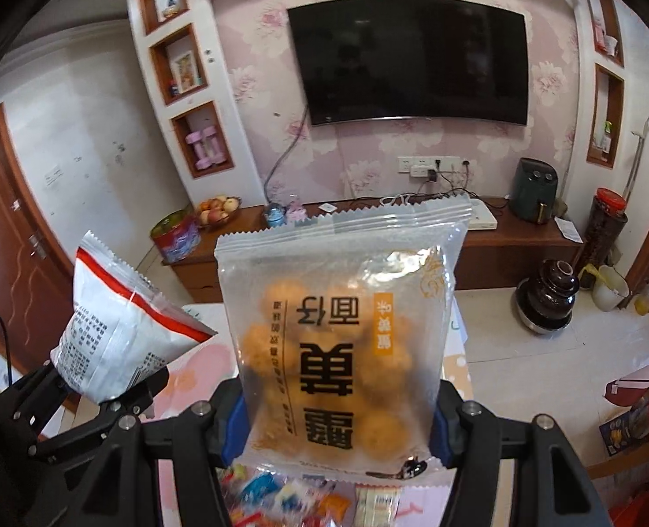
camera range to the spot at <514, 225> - 107 cm
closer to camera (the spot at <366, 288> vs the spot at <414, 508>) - the spot at <366, 288>
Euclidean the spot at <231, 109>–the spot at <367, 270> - 131 cm
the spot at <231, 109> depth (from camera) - 107 cm
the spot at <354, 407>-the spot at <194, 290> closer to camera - the spot at <354, 407>
